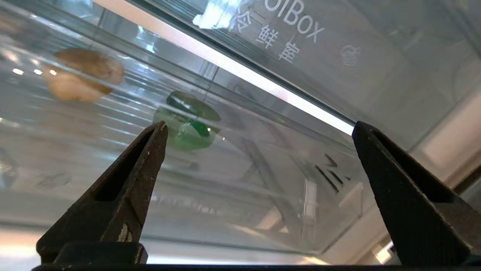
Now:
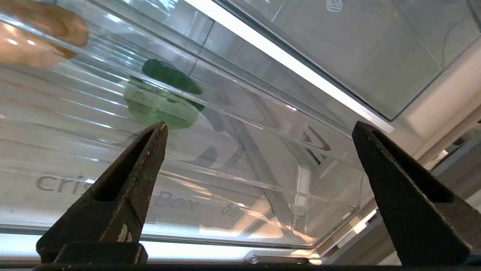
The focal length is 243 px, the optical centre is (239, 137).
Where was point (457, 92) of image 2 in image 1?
[471, 124]
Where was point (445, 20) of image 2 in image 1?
[452, 61]
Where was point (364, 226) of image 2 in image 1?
[387, 254]
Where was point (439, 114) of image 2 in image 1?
[455, 144]
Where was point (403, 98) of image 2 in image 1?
[418, 130]
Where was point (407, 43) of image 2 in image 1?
[418, 83]
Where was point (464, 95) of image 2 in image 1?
[478, 126]
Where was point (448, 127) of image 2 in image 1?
[465, 157]
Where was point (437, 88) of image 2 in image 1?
[451, 120]
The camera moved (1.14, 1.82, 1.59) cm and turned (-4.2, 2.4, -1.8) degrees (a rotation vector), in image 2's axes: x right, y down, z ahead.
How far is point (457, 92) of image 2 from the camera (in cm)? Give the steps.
Same point in image 1: (471, 124)
Lens distortion: too large to triangulate
Estimated depth ≈ 21.9 cm
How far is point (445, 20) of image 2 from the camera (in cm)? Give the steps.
Same point in image 1: (452, 61)
Lens distortion: too large to triangulate
Estimated depth ≈ 18.5 cm
